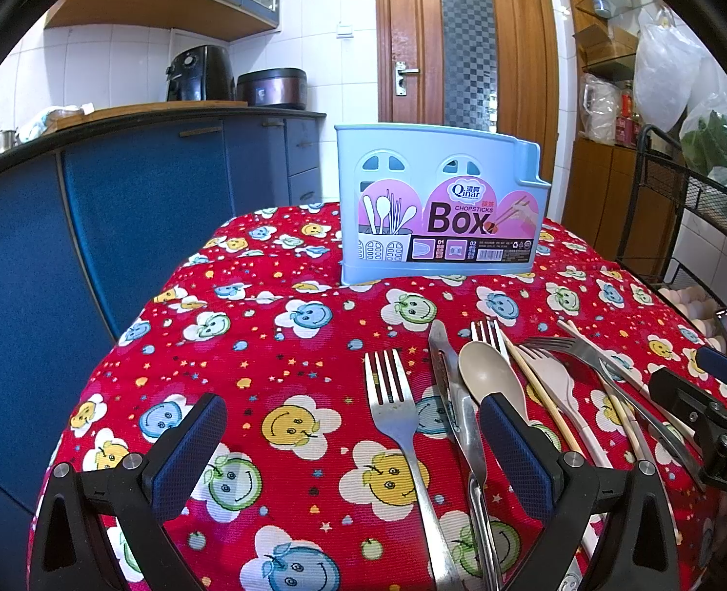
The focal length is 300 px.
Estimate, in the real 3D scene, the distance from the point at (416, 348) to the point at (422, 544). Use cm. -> Around 11.9 centimetres, point to point.
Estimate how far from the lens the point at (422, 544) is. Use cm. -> About 8.7 centimetres from the camera.
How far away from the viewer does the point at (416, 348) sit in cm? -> It's 18.7 centimetres away.
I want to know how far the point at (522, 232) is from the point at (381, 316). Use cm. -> Somewhere around 15.5 centimetres.
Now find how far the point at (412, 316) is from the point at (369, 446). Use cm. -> Around 10.3 centimetres.
